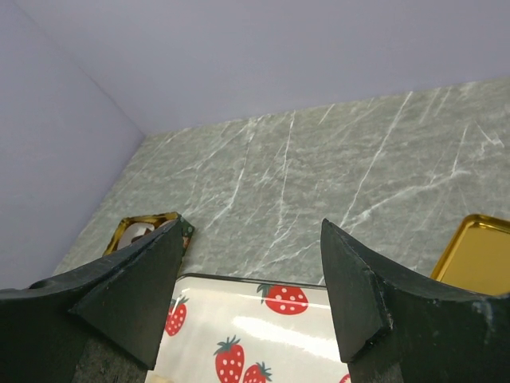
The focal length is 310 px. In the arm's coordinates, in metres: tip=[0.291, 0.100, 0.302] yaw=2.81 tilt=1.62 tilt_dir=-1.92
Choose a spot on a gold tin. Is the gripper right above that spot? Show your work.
Gold tin: pixel (473, 263)
Going straight down, the gripper lands at: (382, 369)
Offset right in the image ~ 0.127 m
Offset up in the image ~ 0.095 m
Image right, in the arm's axes = (cos(yaw), sin(yaw)) = (cos(2.81), sin(2.81)) = (-0.946, 0.326)
Image up, in the arm's axes = (-sin(yaw), cos(yaw)) = (-0.326, -0.946)
Move = offset right * image right + offset up * image up = 0.127 * (-0.946, 0.326) + 0.095 * (-0.326, -0.946) = (-0.151, -0.048) m
Goal = tip + move = (0.291, 0.100) + (-0.151, -0.048) = (0.140, 0.052) m
Distance to move = sqrt((-0.151)**2 + (-0.048)**2) = 0.158 m
Lined up (within 0.02 m)? 0.158 >= 0.02, so no
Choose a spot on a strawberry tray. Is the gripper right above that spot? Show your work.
Strawberry tray: pixel (234, 330)
Going straight down, the gripper lands at: (382, 369)
Offset right in the image ~ -0.191 m
Offset up in the image ~ 0.069 m
Image right, in the arm's axes = (cos(yaw), sin(yaw)) = (cos(2.81), sin(2.81)) = (-0.946, 0.326)
Image up, in the arm's axes = (-sin(yaw), cos(yaw)) = (-0.326, -0.946)
Move = offset right * image right + offset up * image up = -0.191 * (-0.946, 0.326) + 0.069 * (-0.326, -0.946) = (0.158, -0.128) m
Goal = tip + move = (0.291, 0.100) + (0.158, -0.128) = (0.449, -0.028) m
Distance to move = sqrt(0.158**2 + (-0.128)**2) = 0.203 m
Lined up (within 0.02 m)? 0.203 >= 0.02, so no
